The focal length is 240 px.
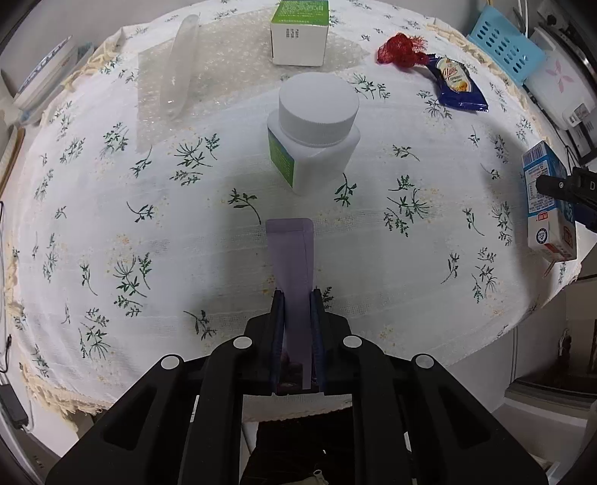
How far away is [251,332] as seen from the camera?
3.31 inches

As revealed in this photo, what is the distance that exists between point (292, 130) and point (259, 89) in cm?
11.2

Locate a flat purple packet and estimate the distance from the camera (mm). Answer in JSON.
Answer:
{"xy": [291, 259], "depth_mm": 131}

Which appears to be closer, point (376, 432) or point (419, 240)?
point (376, 432)

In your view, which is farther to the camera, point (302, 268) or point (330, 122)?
point (302, 268)

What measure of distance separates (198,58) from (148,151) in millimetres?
130

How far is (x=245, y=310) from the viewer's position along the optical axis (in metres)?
0.134

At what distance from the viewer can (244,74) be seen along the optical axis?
174mm

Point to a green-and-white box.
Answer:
(300, 31)

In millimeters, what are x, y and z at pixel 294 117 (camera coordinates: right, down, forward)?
(-1, -53, 89)

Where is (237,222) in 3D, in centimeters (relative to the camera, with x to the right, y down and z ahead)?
(-3.9, -1.2, 14.5)

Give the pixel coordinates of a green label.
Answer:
[281, 159]

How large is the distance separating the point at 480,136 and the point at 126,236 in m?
0.346

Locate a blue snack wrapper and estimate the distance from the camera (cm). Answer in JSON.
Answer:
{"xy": [457, 84], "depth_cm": 17.0}

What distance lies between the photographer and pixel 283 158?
0.125 metres

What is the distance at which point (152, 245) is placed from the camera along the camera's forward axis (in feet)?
0.453

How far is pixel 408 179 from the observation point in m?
0.159

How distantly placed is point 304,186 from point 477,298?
0.159 meters

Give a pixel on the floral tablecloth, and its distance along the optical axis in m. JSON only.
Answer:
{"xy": [145, 241], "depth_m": 0.138}

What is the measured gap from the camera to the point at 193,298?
5.24 inches

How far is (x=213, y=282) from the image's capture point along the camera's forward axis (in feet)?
0.447

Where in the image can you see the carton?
(547, 203)
